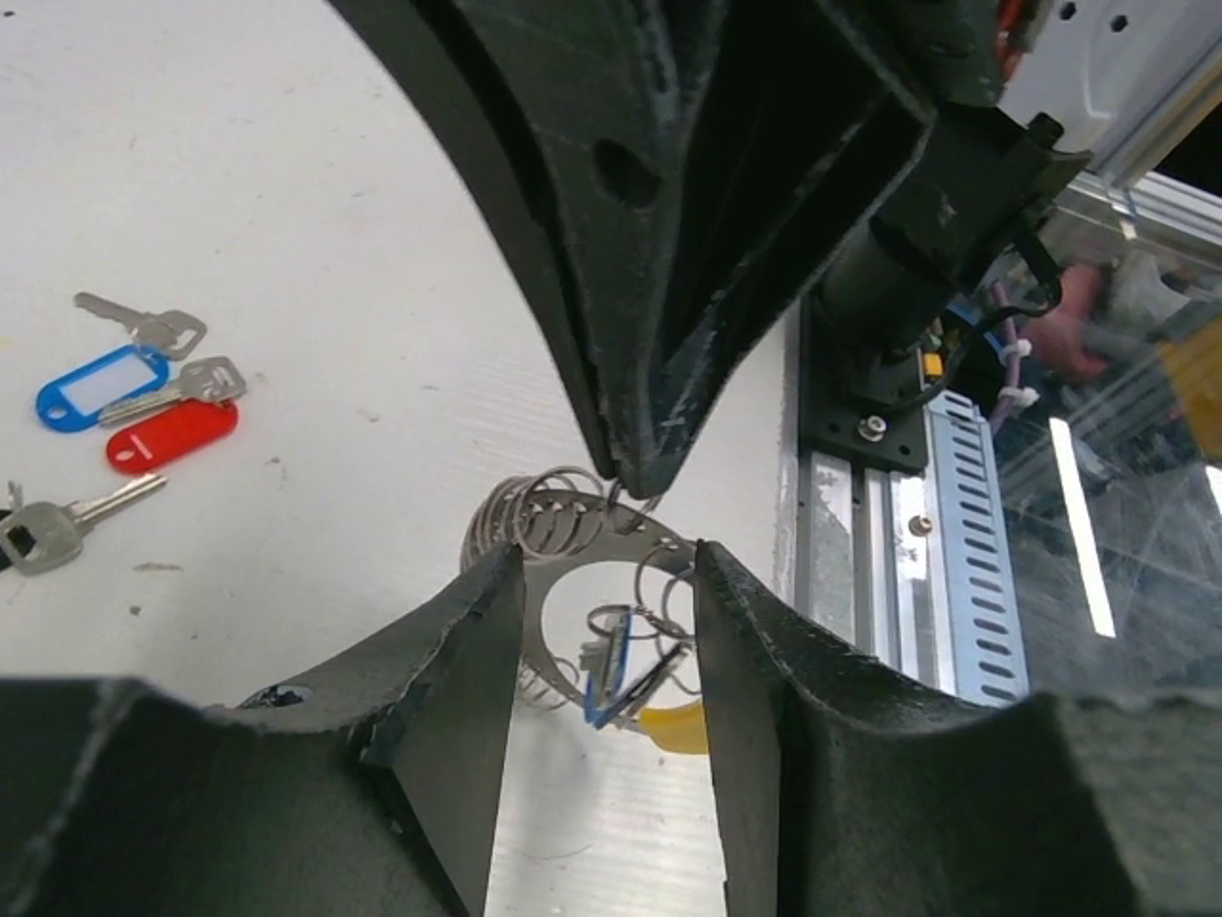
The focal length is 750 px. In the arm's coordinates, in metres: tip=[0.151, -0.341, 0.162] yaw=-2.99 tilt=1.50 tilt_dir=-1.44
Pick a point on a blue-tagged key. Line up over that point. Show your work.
Blue-tagged key: at (69, 402)
Where the gripper would land: (510, 745)
Gap right in the picture ≈ -0.181 m
Gap up in the picture ≈ 0.110 m
Picture right, in the arm's axes = (cos(yaw), sin(yaw)) = (cos(-2.99), sin(-2.99)) = (-0.989, -0.151)
Picture up, in the arm's axes = (-sin(yaw), cos(yaw)) = (0.151, -0.989)
Move = gap right × picture right + gap up × picture up = -0.181 × (-0.989, -0.151) + 0.110 × (0.151, -0.989) = (0.196, -0.081) m
New position = tip + move = (0.151, -0.341) + (0.196, -0.081) = (0.347, -0.422) m
Distance to move = √(0.196² + (-0.081)²) = 0.212 m
Lined up before the move (within 0.02 m)? 0.212 ≥ 0.02, so no
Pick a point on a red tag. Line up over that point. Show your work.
Red tag: at (149, 444)
Where the gripper would land: (510, 745)
Gap right in the picture ≈ -0.148 m
Gap up in the picture ≈ 0.097 m
Picture right, in the arm's axes = (cos(yaw), sin(yaw)) = (cos(-2.99), sin(-2.99)) = (-0.989, -0.151)
Picture up, in the arm's axes = (-sin(yaw), cos(yaw)) = (0.151, -0.989)
Move = gap right × picture right + gap up × picture up = -0.148 × (-0.989, -0.151) + 0.097 × (0.151, -0.989) = (0.161, -0.074) m
New position = tip + move = (0.151, -0.341) + (0.161, -0.074) = (0.312, -0.415) m
Distance to move = √(0.161² + (-0.074)²) = 0.177 m
Lined up before the move (within 0.02 m)? 0.177 ≥ 0.02, so no
